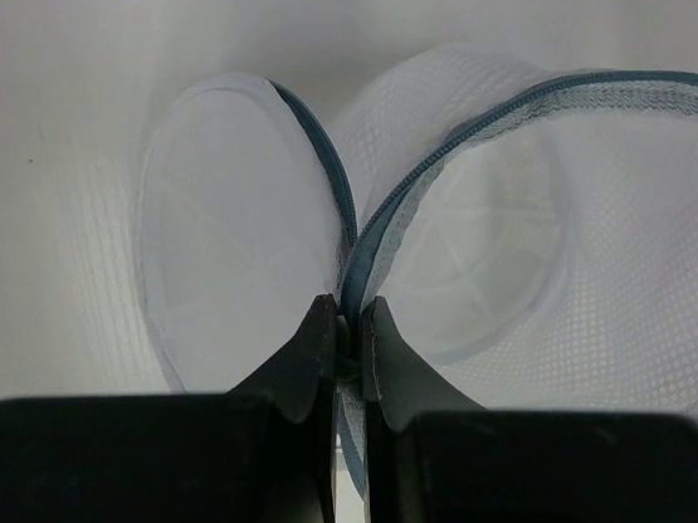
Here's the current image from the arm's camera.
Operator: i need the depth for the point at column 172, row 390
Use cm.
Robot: 27.5 cm.
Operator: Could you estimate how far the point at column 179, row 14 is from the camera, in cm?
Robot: 22.7 cm.
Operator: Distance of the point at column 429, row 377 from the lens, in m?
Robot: 0.086 m.
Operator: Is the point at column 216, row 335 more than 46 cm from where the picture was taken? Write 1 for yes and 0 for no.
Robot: 0
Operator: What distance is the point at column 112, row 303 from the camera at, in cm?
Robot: 26.0 cm.
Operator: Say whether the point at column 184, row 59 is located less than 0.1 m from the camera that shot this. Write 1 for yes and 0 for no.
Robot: 0
